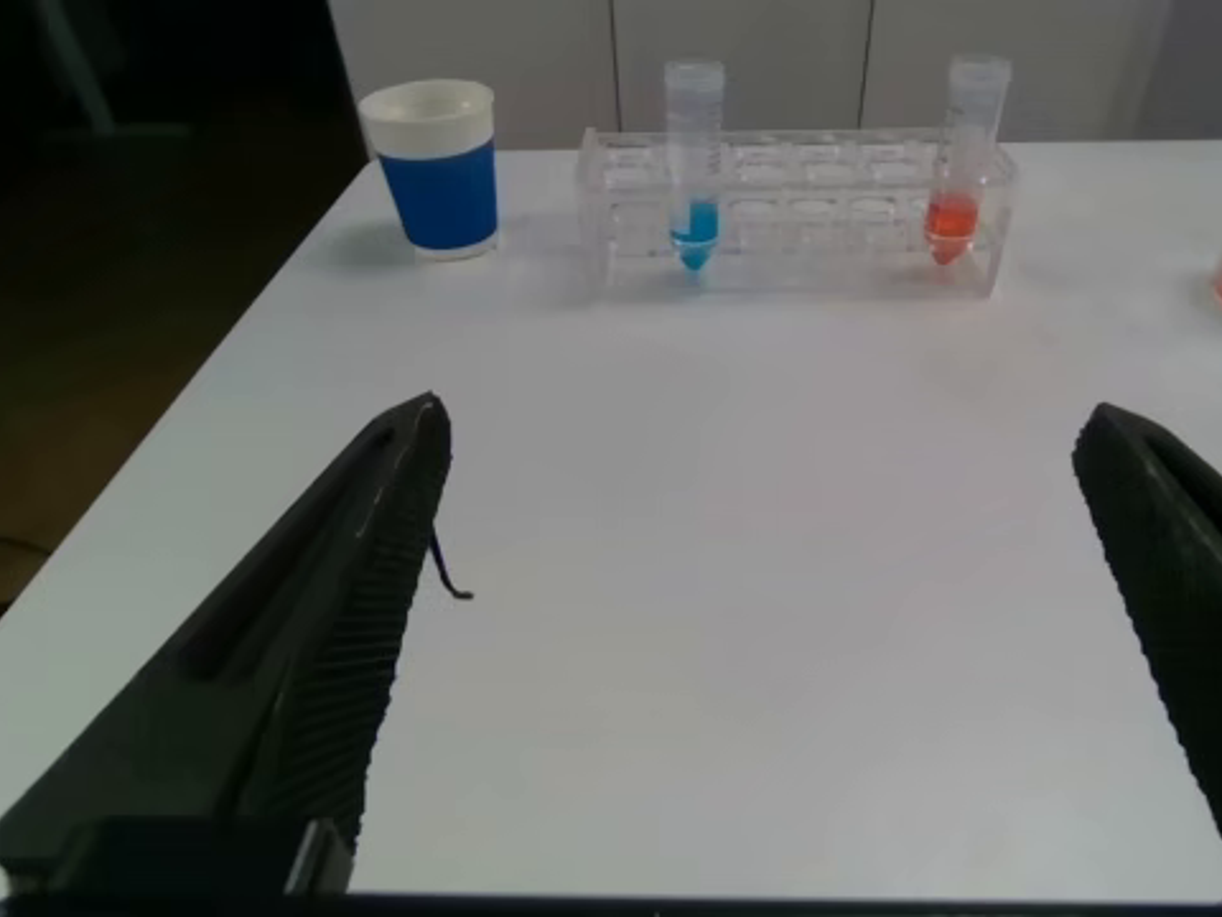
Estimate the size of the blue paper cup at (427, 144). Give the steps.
True size ~ 10.6 cm
Edge pixels: (425, 82), (432, 255)
Apparent size = sqrt((432 - 425)**2 + (255 - 82)**2) = 173 px
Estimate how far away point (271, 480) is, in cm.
36.9
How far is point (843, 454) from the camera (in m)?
0.37
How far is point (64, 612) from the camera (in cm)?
31.4
